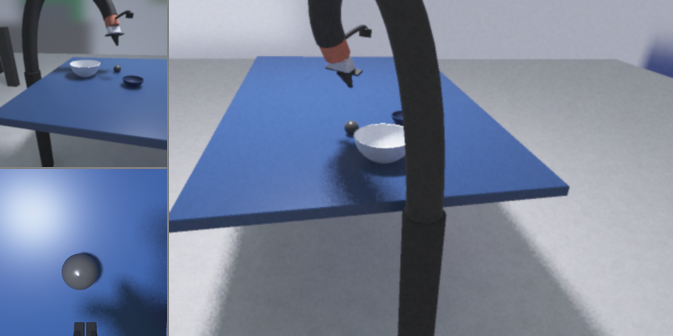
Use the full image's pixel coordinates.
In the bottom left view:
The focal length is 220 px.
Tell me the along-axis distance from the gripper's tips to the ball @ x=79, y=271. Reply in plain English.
For the fingertips to be even with the ball @ x=79, y=271, the arm must advance 9.9 centimeters.

